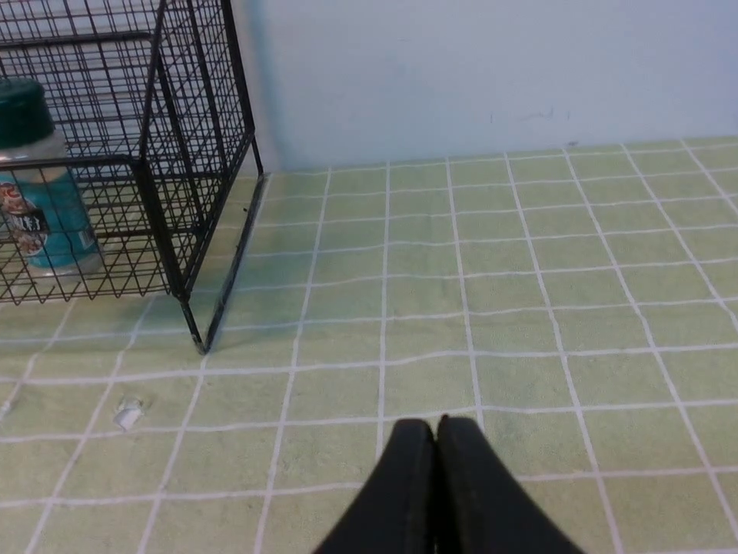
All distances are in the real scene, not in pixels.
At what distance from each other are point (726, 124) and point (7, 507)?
58.2 cm

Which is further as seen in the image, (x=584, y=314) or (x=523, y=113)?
(x=523, y=113)

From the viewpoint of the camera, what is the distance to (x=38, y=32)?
551 mm

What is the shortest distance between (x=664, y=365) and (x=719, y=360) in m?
0.029

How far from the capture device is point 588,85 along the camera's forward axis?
1.853 feet

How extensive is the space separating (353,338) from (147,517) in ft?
0.467

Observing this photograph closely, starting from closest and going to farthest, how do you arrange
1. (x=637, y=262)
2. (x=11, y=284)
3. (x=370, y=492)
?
(x=370, y=492) < (x=637, y=262) < (x=11, y=284)

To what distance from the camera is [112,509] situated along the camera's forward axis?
313mm

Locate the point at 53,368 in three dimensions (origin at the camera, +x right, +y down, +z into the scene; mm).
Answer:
(-175, 51, 401)

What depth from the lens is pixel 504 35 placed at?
1.778 ft

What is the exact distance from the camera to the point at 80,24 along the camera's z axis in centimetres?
54.6

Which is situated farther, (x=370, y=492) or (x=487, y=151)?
(x=487, y=151)

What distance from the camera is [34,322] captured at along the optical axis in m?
0.441

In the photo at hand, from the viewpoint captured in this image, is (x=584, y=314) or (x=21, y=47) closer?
(x=584, y=314)

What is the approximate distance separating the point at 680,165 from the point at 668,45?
95 millimetres

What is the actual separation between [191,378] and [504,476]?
1.028 feet

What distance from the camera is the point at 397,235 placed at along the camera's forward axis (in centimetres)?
49.0

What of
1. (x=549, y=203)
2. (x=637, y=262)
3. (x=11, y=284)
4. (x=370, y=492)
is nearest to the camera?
(x=370, y=492)

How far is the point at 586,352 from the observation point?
368 millimetres

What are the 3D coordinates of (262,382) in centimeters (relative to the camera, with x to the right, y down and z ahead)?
(-5.6, 5.6, 37.3)

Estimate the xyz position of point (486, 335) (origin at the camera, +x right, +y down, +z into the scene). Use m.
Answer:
(0.066, 0.033, 0.387)

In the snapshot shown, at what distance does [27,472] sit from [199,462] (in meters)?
0.081

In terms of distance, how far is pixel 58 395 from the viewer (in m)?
0.381
